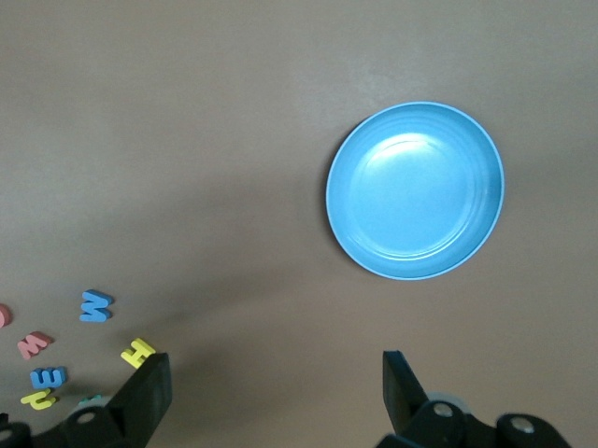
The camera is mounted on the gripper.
<question>What would you say the width of the blue plate is?</question>
<answer>approximately 7.7 in</answer>
